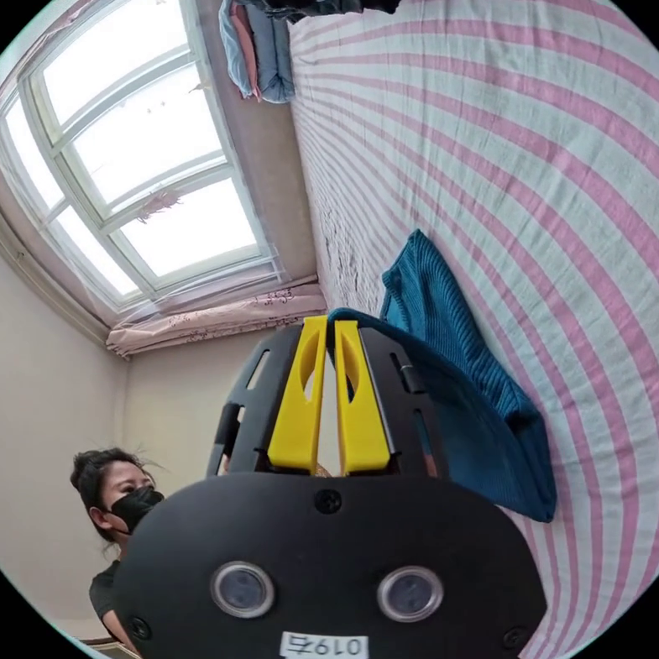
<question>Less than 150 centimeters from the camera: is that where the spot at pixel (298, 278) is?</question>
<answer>No</answer>
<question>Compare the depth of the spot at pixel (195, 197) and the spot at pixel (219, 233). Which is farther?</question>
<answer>The spot at pixel (219, 233)</answer>
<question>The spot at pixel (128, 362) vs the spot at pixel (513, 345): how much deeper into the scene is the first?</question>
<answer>About 231 centimeters</answer>
